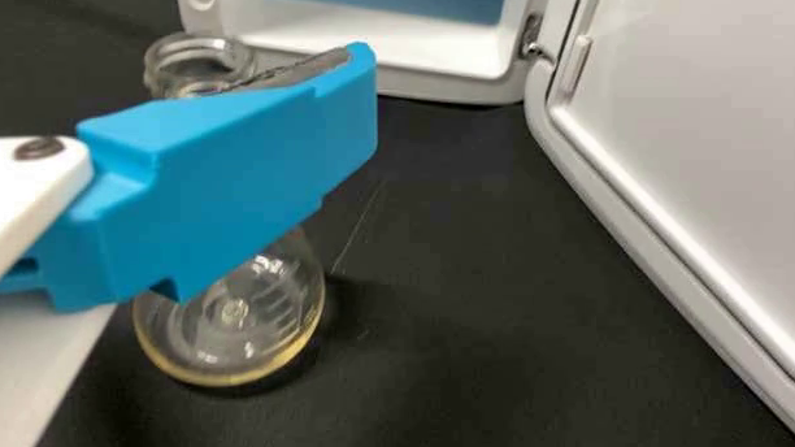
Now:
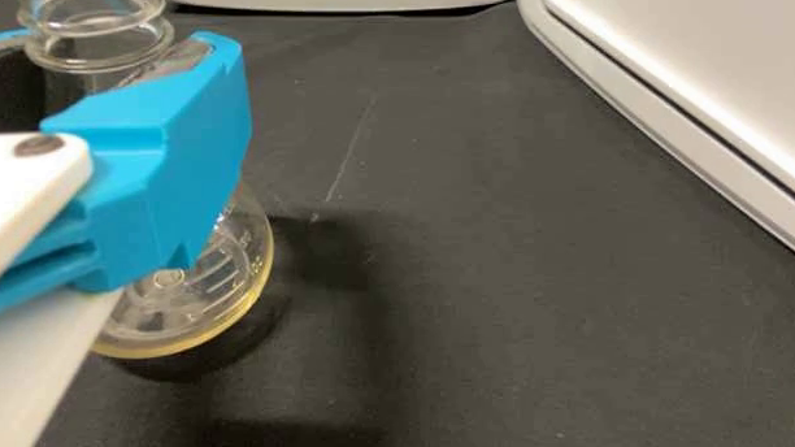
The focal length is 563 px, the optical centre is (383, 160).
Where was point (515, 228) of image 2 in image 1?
[499, 322]
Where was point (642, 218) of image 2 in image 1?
[614, 331]
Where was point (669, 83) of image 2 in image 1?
[651, 210]
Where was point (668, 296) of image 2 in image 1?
[629, 409]
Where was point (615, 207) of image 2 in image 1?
[591, 316]
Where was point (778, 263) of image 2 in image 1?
[731, 391]
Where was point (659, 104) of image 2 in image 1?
[640, 226]
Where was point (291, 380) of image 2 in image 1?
[281, 440]
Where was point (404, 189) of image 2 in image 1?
[403, 270]
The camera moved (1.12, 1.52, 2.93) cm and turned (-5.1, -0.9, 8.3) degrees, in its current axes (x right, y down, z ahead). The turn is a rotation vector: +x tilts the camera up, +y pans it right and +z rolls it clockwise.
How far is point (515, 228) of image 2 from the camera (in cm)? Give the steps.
In image 1: (499, 322)
Lens distortion: small
With the camera's turn undone = (499, 322) rotated by (5.1, 0.9, -8.3) degrees = (524, 251)
Disparity in y = 251 - 228 = 23 px
Pixels from centre = 251 - 160 = 91 px
Depth = (focal length * move down - pixels from centre * move ahead) / disparity = (563 * 1.52 - 91 * 2.93) / 23 = (855.76 - 266.63) / 23 = 589.13 / 23 = 25.6 cm
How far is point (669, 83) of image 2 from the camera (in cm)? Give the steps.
In image 1: (651, 210)
Lens distortion: small
With the camera's turn undone = (651, 210) rotated by (5.1, 0.9, -8.3) degrees = (662, 120)
Disparity in y = 120 - 83 = 37 px
Pixels from centre = 120 - 160 = -40 px
Depth = (focal length * move down - pixels from centre * move ahead) / disparity = (563 * 1.52 - (-40) * 2.93) / 37 = (855.76 - (-117.2)) / 37 = 972.96 / 37 = 26.3 cm
